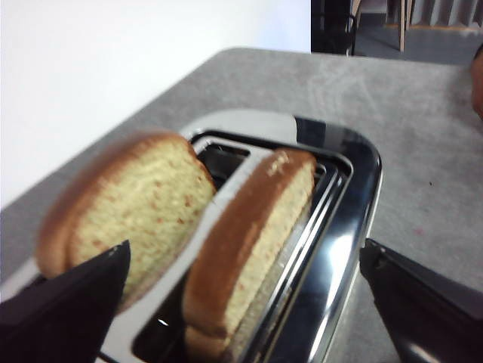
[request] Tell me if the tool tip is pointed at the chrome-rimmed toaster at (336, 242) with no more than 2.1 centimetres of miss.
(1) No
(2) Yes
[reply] 1
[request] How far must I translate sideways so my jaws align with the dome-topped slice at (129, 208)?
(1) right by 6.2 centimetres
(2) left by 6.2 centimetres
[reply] 2
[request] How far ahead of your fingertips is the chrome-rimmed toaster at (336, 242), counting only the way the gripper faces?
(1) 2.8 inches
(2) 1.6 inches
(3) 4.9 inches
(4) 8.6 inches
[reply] 2
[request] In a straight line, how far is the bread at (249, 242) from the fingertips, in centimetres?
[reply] 0.4 centimetres
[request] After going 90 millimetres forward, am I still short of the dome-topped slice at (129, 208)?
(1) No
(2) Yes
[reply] 1
